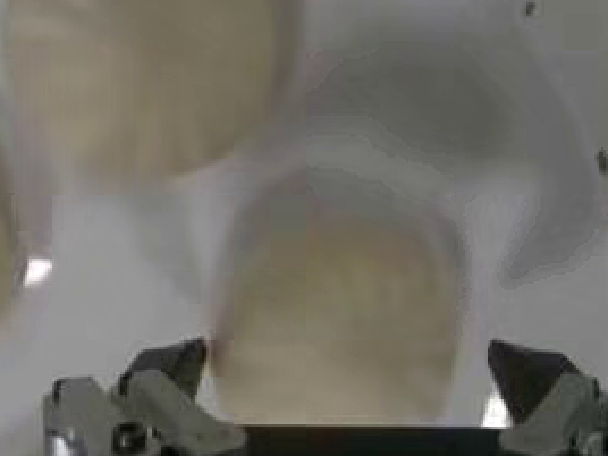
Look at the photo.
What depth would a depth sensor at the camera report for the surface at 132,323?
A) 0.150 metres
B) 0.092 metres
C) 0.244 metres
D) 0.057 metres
C
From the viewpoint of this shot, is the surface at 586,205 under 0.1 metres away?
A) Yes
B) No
B
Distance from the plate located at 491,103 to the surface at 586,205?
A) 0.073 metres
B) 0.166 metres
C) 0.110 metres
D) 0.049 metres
D
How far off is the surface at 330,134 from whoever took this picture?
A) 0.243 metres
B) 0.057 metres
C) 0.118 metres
A
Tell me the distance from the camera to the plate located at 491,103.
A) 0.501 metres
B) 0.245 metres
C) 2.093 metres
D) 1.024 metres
B
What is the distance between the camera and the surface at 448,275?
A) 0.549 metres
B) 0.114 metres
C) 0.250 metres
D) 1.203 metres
C
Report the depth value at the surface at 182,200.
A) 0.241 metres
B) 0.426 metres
A
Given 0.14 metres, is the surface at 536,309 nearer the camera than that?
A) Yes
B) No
B
